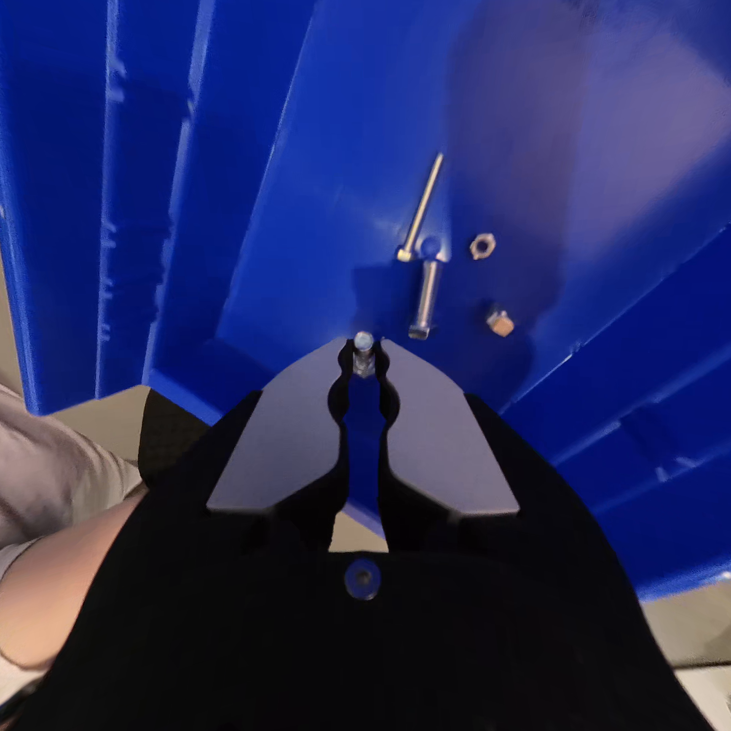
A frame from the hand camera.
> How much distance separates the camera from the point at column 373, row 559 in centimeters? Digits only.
5.1
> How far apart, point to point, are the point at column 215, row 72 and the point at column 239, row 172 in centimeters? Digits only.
3.8
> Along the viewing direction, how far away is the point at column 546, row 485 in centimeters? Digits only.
6.8
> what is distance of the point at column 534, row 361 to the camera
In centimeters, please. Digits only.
16.4
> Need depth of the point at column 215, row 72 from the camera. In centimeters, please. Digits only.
10.6
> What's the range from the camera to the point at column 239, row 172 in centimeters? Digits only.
14.2
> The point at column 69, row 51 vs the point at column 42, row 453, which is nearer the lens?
point at column 69, row 51
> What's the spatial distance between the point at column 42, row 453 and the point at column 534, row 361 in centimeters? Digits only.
50.7
